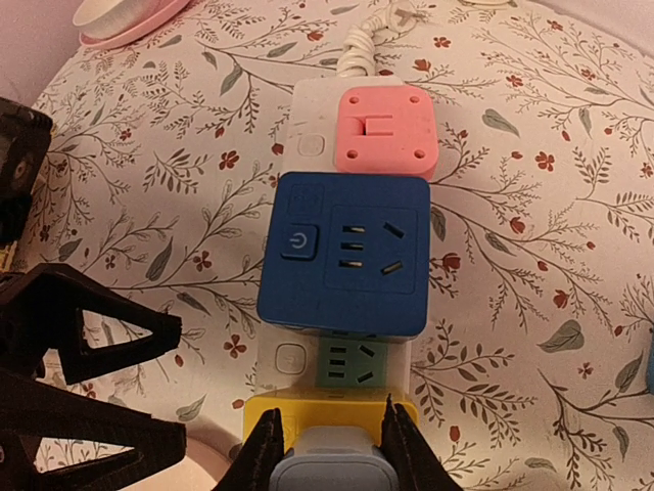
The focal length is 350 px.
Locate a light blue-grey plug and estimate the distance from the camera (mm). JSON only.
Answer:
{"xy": [332, 475], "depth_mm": 63}

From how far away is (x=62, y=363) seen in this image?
0.478ft

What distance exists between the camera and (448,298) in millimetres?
196

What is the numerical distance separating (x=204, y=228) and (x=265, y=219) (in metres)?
0.045

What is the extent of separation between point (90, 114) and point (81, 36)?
0.157m

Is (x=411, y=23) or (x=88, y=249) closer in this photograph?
(x=88, y=249)

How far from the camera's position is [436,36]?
0.270 m

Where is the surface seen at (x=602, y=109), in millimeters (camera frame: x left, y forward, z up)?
(-238, 223, 116)

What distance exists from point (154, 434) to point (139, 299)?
15.9 cm

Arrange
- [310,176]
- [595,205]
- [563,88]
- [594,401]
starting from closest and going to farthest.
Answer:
1. [310,176]
2. [594,401]
3. [595,205]
4. [563,88]

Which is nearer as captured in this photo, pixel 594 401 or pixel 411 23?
pixel 594 401

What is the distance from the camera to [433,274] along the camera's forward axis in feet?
0.662

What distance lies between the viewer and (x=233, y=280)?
0.716 feet

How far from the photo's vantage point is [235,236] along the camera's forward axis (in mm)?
228

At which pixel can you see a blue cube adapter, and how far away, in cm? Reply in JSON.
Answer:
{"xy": [342, 250], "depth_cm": 12.1}

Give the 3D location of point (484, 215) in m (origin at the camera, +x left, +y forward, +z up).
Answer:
(-0.101, 0.209, 0.018)

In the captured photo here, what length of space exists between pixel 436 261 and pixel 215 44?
0.986 feet

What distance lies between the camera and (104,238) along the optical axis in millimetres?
246

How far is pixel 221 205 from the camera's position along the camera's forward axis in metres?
0.238

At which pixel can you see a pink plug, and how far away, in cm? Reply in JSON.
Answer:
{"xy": [386, 128], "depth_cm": 18.2}

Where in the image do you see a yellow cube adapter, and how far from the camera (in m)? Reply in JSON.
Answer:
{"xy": [327, 412], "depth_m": 0.103}
